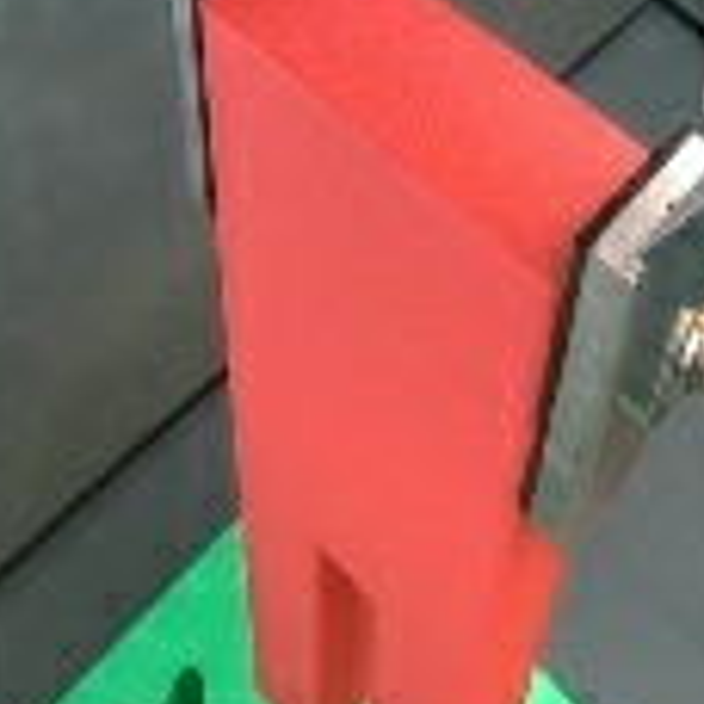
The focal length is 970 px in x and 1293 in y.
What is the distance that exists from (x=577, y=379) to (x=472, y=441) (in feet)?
0.071

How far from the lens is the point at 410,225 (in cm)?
13.0

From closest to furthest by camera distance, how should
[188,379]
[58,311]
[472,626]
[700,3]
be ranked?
[472,626], [58,311], [188,379], [700,3]

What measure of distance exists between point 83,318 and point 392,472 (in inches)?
12.59

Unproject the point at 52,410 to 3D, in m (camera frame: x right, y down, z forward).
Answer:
(-0.138, 0.021, 0.445)

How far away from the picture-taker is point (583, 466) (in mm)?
131

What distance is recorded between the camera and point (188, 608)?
0.377m

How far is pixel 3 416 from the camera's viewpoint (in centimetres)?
43.2

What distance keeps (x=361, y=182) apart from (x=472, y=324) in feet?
0.069

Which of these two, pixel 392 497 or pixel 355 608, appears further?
pixel 355 608

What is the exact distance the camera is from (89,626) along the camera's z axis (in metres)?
0.427

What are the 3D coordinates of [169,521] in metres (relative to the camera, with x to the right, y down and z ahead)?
(-0.086, 0.061, 0.454)

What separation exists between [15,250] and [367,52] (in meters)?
0.329

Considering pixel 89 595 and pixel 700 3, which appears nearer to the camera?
pixel 89 595

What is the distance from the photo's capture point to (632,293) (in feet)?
0.371

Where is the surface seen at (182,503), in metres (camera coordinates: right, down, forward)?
(-0.081, 0.055, 0.460)

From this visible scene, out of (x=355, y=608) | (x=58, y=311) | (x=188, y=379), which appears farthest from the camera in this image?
(x=188, y=379)

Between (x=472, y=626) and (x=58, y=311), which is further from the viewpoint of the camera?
(x=58, y=311)

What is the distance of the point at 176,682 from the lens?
36.3cm

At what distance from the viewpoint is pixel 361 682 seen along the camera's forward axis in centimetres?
25.1

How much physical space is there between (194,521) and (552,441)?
342 mm

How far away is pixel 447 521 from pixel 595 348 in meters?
0.044

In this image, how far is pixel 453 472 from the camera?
148mm
